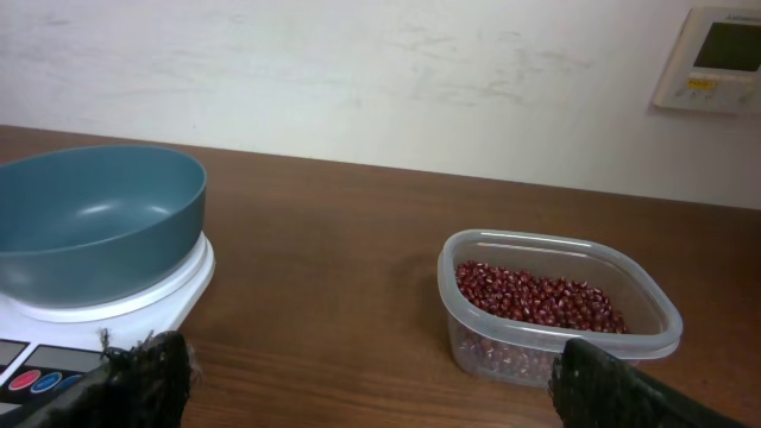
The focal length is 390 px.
the bowl at (101,203) offset from the jaw tips along pointing direction:
25.3 cm.
the scale at (51,346) separation from fingertips:
28.1 cm.
the bowl at (101,203) horizontal offset from tool tip:
Left 25.7 cm.
